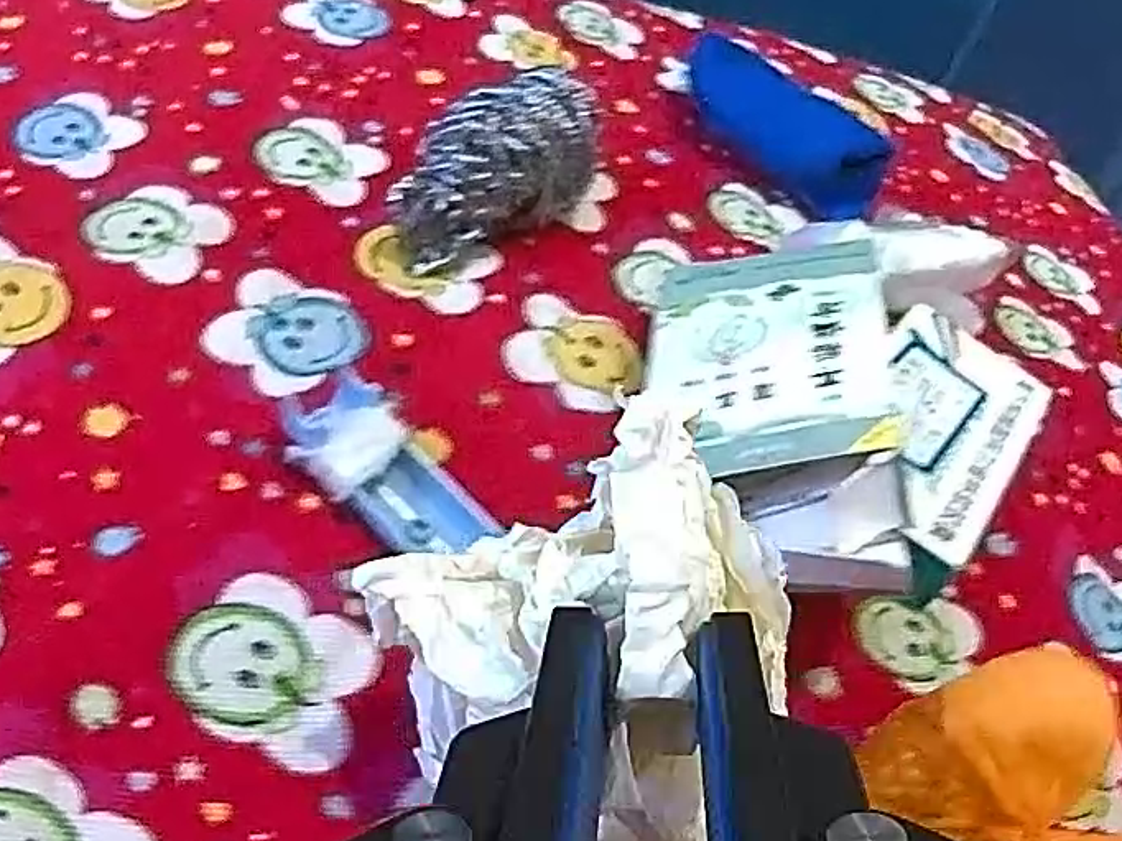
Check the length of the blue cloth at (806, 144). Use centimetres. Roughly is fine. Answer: 8cm
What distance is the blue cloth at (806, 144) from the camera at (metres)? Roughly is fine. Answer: 0.34m
